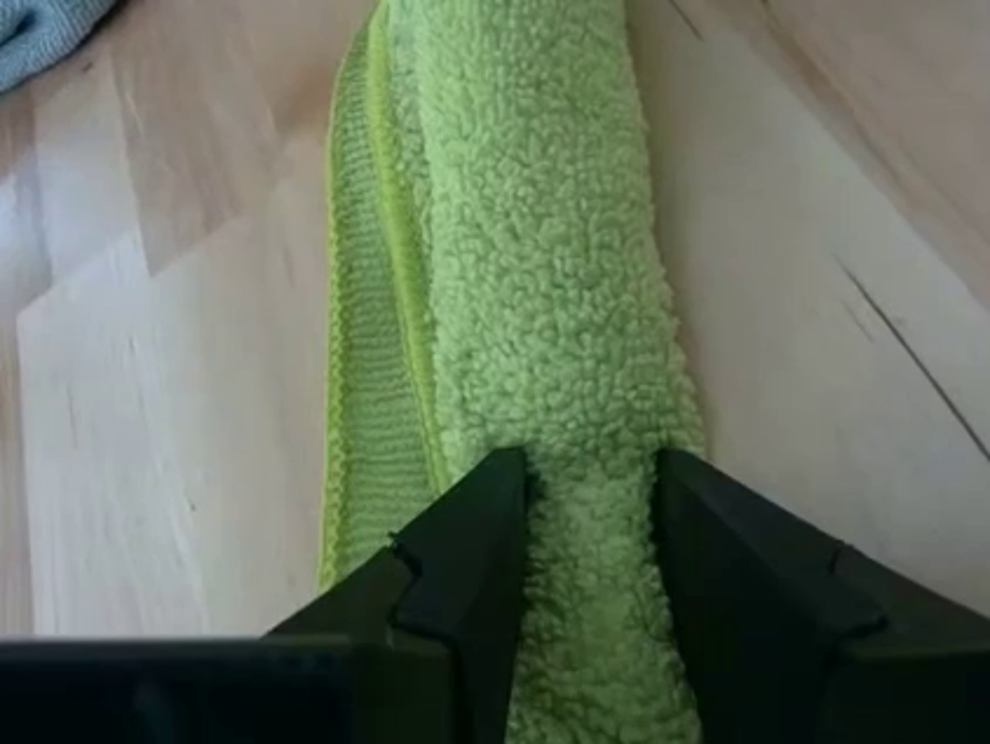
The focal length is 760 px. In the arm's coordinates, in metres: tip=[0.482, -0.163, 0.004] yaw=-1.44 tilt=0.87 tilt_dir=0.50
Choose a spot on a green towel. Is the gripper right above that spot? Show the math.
Green towel: at (503, 346)
Spot straight below the gripper: (593, 482)
Error right in the image ≈ -0.006 m
Error up in the image ≈ 0.015 m
Image right, in the arm's axes = (cos(yaw), sin(yaw)) = (cos(-1.44), sin(-1.44)) = (0.130, -0.991)
Image up, in the arm's axes = (-sin(yaw), cos(yaw)) = (0.991, 0.130)
Move = error right × image right + error up × image up = -0.006 × (0.130, -0.991) + 0.015 × (0.991, 0.130) = (0.014, 0.008) m
Target = tip + move = (0.482, -0.163) + (0.014, 0.008) = (0.496, -0.155) m
Distance to move = √(0.014² + 0.008²) = 0.016 m
Lined up (within 0.02 m)? 0.016 < 0.02, so yes
